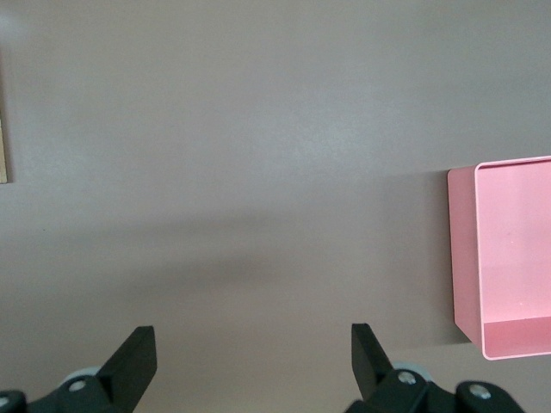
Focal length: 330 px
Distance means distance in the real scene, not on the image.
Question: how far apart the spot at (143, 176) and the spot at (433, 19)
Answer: 58.7 centimetres

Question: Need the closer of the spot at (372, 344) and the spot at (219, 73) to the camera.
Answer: The spot at (372, 344)

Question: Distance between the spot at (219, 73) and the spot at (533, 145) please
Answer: 58.6 centimetres

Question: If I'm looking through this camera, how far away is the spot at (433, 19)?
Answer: 58.1 centimetres

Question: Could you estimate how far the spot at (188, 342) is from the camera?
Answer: 63.3 centimetres

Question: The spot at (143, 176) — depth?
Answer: 60.3 centimetres

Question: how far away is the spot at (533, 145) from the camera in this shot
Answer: 60.5 centimetres

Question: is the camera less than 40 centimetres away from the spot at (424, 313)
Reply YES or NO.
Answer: NO

